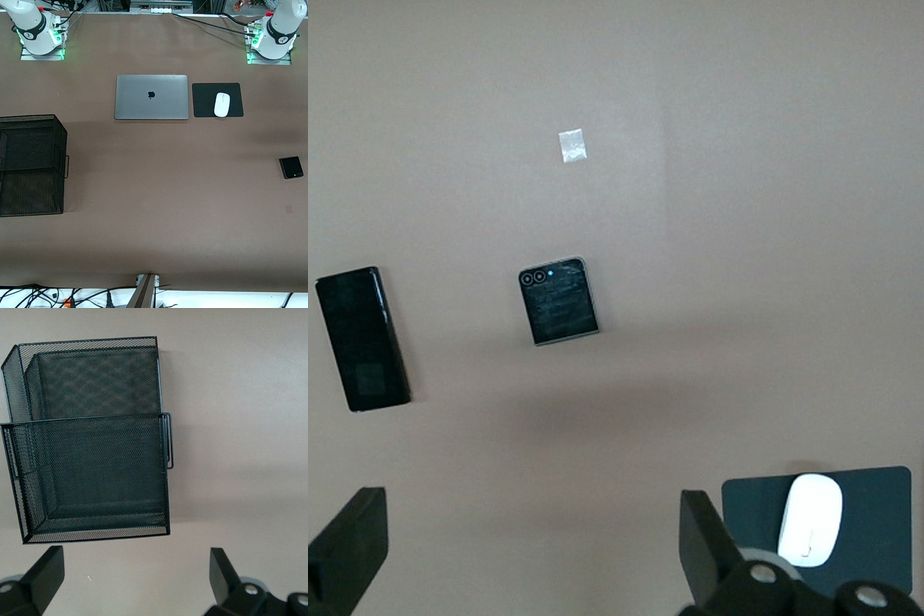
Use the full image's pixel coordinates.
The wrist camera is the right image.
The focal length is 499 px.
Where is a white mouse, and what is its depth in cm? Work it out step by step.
Position in the image: (810, 519)
Edge pixels: (802, 565), (820, 475)
Span in the image = sqrt((820 - 802)^2 + (565 - 475)^2) = 92 px
True span: about 10.6 cm
Depth = focal length * true span / span in the image = 499 * 10.6 / 92 = 57.5 cm
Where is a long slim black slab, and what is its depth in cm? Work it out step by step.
Position in the image: (364, 337)
Edge pixels: (345, 272), (381, 407)
Span in the image = sqrt((381 - 345)^2 + (407 - 272)^2) = 140 px
True span: about 15.8 cm
Depth = focal length * true span / span in the image = 499 * 15.8 / 140 = 56.3 cm
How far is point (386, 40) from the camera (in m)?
0.500
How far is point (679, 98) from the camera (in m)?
0.495
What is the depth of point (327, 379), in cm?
57.5
